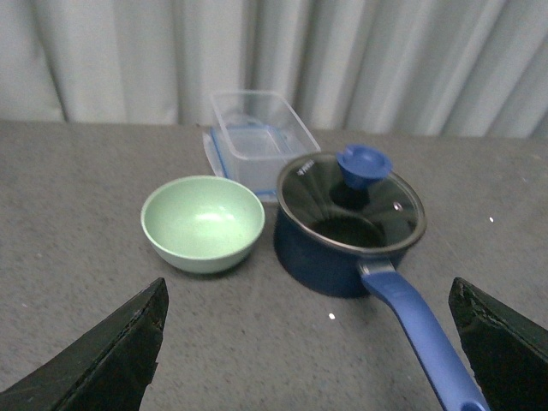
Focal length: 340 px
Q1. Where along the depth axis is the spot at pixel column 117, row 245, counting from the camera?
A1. 40.0 centimeters.

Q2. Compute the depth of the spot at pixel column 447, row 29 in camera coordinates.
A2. 62.5 centimeters.

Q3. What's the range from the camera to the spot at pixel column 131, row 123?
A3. 61.8 centimeters.

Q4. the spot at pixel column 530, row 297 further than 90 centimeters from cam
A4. No.

